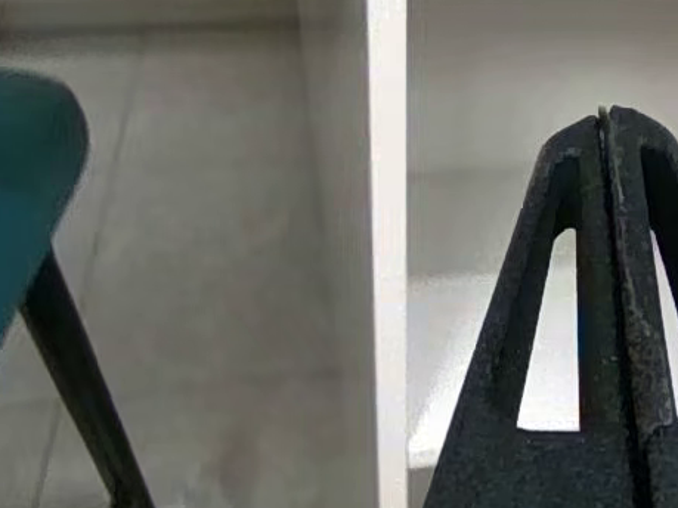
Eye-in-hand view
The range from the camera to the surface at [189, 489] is 1.2 metres.
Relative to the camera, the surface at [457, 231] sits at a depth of 0.8 metres.
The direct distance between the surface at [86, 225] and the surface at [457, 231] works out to 1.0 metres.
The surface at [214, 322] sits 1.5 metres from the camera.
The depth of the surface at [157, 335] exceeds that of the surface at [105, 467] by 0.5 metres.
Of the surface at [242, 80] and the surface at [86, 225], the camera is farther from the surface at [242, 80].
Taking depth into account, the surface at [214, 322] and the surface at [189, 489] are 0.3 metres apart.
